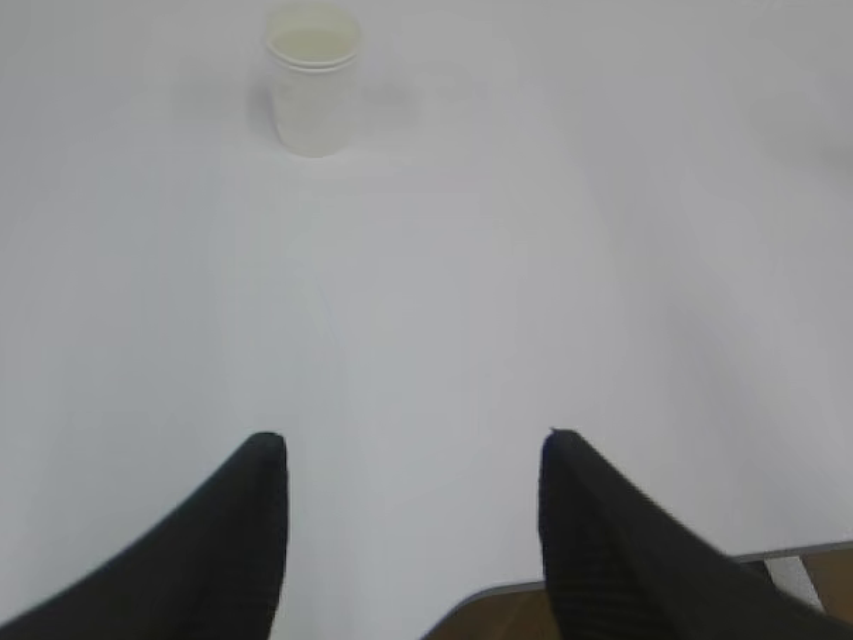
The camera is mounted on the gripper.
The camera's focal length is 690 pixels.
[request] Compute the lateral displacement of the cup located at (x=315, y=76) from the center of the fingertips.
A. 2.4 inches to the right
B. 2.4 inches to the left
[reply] B.
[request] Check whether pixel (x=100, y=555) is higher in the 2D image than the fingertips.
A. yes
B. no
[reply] B.
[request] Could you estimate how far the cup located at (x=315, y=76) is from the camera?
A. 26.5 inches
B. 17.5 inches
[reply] B.
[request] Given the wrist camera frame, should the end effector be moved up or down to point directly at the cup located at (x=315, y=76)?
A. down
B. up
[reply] B.
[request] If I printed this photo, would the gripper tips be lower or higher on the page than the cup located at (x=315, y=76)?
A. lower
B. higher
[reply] A.
